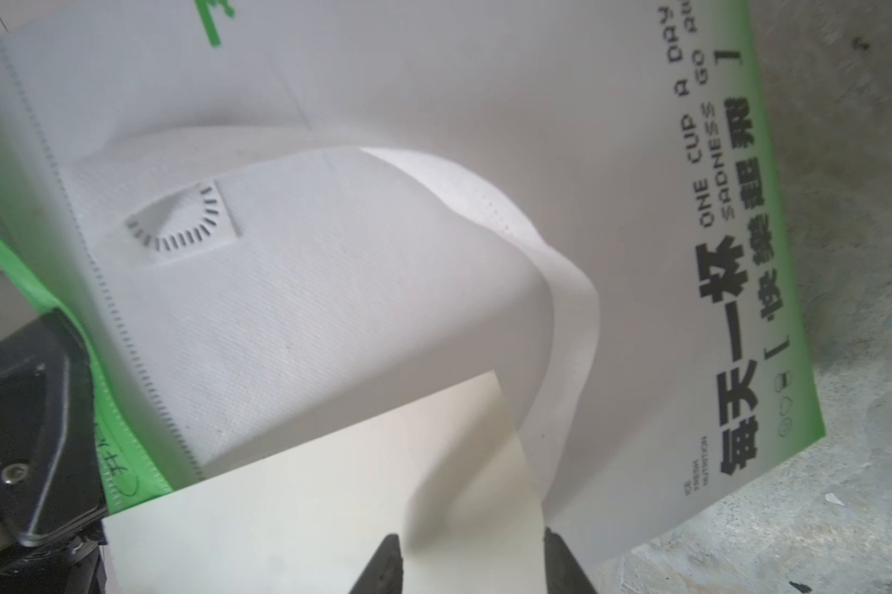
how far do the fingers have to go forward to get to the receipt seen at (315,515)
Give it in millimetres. The forward offset of the receipt seen at (315,515) from the gripper's fingertips along the approach axis is 15 millimeters.
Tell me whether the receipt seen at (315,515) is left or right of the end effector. The receipt seen at (315,515) is positioned to the gripper's left.
